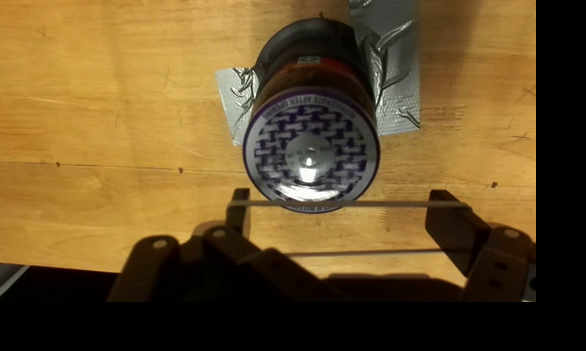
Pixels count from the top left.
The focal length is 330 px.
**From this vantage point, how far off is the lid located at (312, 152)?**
Around 161 mm.

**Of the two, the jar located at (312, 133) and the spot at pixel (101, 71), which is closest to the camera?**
The jar located at (312, 133).

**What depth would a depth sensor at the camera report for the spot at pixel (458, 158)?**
Around 287 mm.

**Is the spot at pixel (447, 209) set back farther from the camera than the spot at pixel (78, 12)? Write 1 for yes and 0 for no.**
0

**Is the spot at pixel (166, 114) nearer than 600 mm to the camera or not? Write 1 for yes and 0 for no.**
1

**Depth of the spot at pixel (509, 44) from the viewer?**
Around 244 mm.

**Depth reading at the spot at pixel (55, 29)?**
Around 290 mm.

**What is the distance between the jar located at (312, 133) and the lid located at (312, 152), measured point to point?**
Around 10 mm.

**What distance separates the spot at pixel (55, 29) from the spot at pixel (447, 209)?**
Around 324 mm.

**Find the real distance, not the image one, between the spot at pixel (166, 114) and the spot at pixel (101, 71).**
Around 67 mm.

